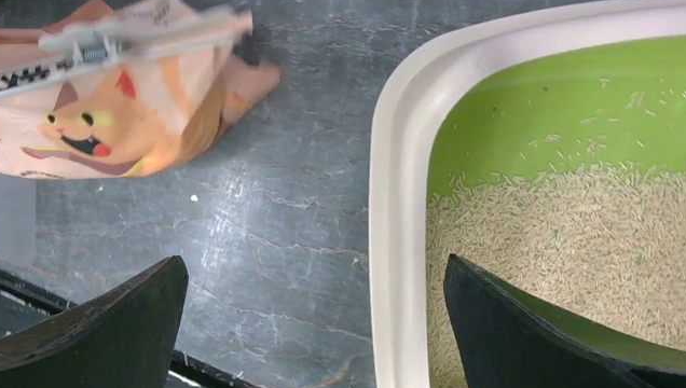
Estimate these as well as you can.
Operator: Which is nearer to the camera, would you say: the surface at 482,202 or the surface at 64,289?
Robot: The surface at 482,202.
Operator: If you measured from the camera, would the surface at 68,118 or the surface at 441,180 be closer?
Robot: The surface at 68,118.
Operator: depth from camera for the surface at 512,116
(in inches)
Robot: 15 inches.
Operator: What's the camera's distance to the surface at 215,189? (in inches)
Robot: 17 inches.
